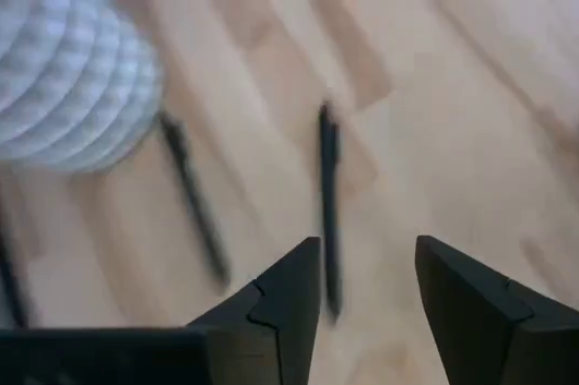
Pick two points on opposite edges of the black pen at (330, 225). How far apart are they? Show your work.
Physical size ≈ 14.3 cm
Edge pixels: (328, 107), (333, 321)
Apparent size = sqrt((333 - 328)^2 + (321 - 107)^2) = 214 px
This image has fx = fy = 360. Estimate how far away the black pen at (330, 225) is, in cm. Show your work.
Distance from the camera = focal length * physical size / apparent size = 360 * 14.3 / 214 = 24.1 cm
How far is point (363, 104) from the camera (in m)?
0.24
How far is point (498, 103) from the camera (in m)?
0.23
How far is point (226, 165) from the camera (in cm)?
25.5
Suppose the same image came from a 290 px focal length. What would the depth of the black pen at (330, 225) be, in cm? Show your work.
Distance from the camera = focal length * physical size / apparent size = 290 * 14.3 / 214 = 19.4 cm
